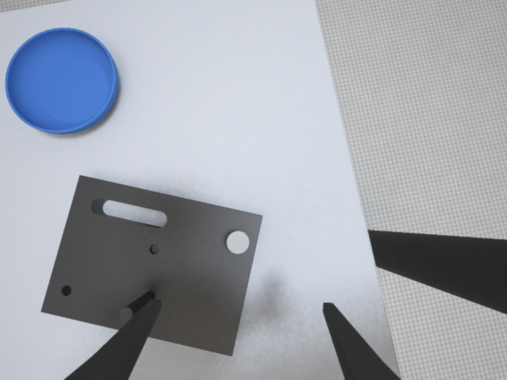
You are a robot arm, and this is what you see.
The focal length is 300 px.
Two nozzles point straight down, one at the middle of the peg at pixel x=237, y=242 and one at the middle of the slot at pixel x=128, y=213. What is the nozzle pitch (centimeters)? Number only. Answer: 9.6
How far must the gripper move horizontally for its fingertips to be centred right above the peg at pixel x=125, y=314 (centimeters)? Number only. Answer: 7.9
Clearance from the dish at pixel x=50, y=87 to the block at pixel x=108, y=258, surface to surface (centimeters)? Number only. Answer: 3.8
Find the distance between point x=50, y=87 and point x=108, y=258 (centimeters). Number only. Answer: 17.3
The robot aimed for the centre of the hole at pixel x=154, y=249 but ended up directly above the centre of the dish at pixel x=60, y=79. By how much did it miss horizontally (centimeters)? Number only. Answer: 17.1
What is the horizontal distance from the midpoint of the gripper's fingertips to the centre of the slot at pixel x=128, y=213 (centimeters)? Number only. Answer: 11.3
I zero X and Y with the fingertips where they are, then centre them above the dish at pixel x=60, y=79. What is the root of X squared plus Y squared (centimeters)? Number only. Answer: 23.7
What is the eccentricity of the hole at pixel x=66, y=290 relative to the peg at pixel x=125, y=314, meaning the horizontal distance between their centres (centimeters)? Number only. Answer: 7.0
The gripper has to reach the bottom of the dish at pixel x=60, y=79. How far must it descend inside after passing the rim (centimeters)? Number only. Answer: 2.1
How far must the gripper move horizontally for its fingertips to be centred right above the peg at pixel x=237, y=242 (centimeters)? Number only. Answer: 3.2
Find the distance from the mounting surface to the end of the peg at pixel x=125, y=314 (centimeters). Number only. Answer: 4.8
